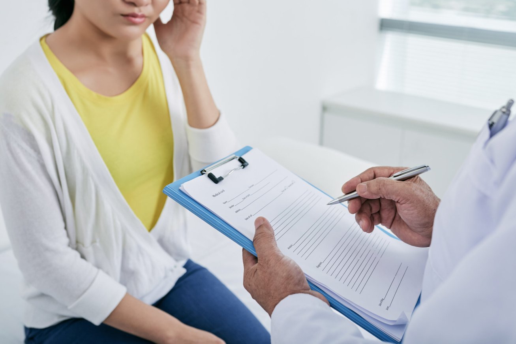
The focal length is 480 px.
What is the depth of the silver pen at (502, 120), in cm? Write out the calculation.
Edges: (512, 99), (490, 136)
Real size across the view ≈ 5.2 cm
Size in pixels = √((512 - 490)² + (136 - 99)²) = 43 px
Distance = focal length × real size / size in pixels = 480 × 5.2 / 43 = 58.0 cm
